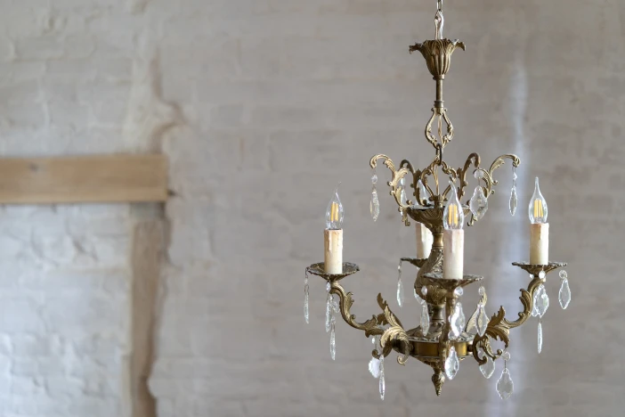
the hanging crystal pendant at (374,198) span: 0.3ft
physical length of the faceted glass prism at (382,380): 0.3ft
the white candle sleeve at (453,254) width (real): 0.1ft
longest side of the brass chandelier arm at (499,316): 0.7ft
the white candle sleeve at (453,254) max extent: 0.3ft
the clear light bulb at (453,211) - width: 0.1ft
